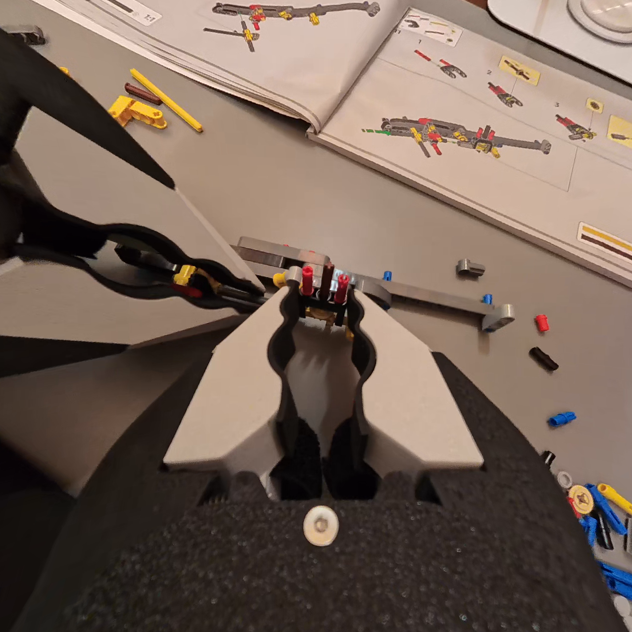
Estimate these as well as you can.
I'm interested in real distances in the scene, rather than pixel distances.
Now find how far pixel [491, 308] is from pixel [612, 567]. -> About 0.140m.
What is the depth value of pixel [469, 325]? -> About 0.176m.
Could you check which is nearer to the camera, pixel [491, 308] or pixel [181, 251]? -> Pixel [181, 251].
At what distance from the camera does pixel [612, 567] appear? -> About 0.136m.
How long would a straight line from pixel [484, 192] to pixel [181, 251] be? -> About 0.206m.
